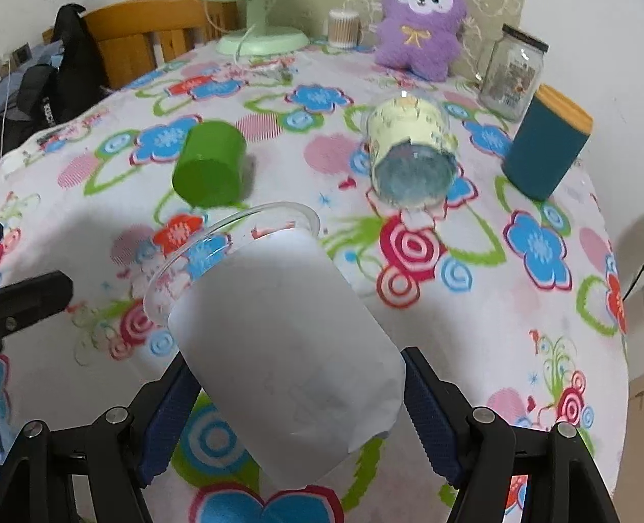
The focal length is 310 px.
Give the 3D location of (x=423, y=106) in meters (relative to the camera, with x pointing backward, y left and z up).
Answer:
(-0.206, -0.077, 0.115)

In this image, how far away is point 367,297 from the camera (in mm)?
188

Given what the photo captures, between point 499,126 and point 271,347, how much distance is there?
43.3 centimetres

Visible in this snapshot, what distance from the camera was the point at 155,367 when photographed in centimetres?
15.0

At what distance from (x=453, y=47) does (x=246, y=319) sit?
51.3 centimetres

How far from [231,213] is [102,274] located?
0.346ft

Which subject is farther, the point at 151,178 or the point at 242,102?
the point at 242,102

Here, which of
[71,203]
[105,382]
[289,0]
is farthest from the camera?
[289,0]

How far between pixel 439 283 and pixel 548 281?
0.109m

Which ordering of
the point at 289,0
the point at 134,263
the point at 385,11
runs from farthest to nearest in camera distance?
1. the point at 289,0
2. the point at 385,11
3. the point at 134,263

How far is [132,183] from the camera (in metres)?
0.237

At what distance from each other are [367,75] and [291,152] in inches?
9.55

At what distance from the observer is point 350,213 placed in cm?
22.8

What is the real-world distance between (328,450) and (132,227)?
212 mm

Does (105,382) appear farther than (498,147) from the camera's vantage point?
No

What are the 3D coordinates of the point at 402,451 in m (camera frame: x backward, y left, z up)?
(-0.136, -0.043, -0.097)

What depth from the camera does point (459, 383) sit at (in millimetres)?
159

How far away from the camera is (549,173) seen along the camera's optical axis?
23.6cm

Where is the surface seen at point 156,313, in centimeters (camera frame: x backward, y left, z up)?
(-15.8, 9.3, -2.9)

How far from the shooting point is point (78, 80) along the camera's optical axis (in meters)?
0.616

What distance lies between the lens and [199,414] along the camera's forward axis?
13.9 centimetres

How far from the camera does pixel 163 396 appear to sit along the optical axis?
7.4cm

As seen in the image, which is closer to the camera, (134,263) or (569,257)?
(134,263)
